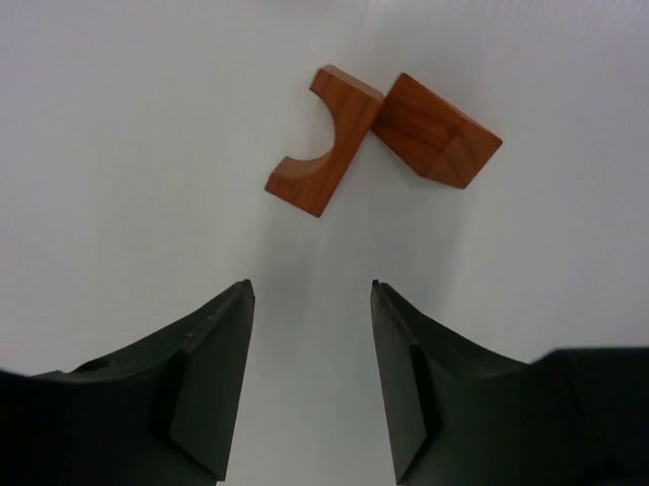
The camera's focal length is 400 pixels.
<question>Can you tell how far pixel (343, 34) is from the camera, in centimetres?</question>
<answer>Approximately 17.7 centimetres</answer>
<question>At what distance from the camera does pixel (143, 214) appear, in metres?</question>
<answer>Approximately 0.236 metres</answer>
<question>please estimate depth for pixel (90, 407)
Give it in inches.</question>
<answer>Approximately 1.9 inches</answer>
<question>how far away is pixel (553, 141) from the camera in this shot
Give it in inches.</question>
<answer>Approximately 7.3 inches</answer>
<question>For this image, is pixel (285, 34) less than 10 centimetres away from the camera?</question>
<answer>No</answer>
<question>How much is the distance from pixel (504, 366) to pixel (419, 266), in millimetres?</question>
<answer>Approximately 154 millimetres</answer>
